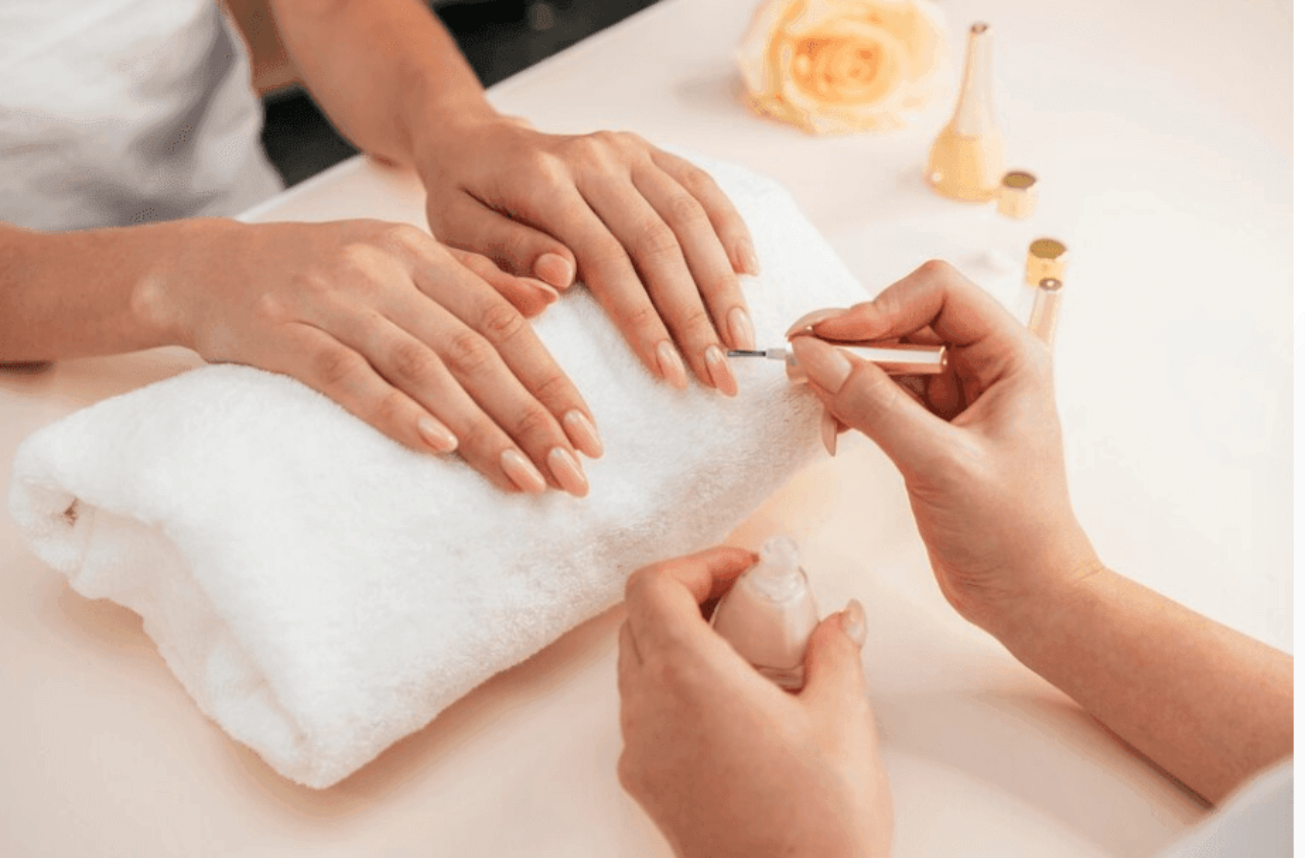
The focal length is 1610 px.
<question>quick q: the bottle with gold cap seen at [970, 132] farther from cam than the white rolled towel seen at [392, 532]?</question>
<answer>Yes.</answer>
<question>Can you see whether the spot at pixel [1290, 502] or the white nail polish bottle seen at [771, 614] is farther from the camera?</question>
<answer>The spot at pixel [1290, 502].</answer>
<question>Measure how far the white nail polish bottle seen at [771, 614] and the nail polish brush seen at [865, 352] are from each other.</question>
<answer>11.9 cm.</answer>
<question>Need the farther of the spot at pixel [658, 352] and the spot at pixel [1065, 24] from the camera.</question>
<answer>The spot at pixel [1065, 24].</answer>
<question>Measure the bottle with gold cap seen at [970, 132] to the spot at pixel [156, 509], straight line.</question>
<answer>43.0 cm.</answer>
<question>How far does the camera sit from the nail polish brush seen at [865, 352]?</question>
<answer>60.4 cm.</answer>
